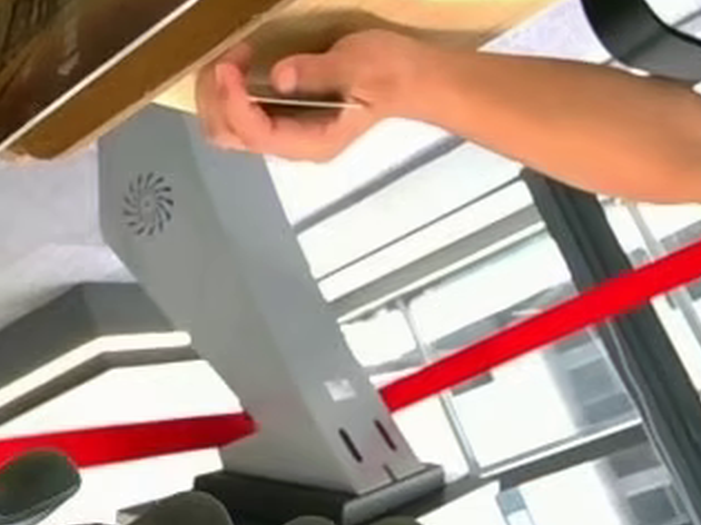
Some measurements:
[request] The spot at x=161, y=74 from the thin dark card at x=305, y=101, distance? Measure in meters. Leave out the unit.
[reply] 0.3
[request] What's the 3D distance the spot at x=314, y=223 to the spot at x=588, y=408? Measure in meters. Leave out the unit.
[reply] 1.3
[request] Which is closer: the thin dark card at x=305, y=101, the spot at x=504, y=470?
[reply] thin dark card at x=305, y=101
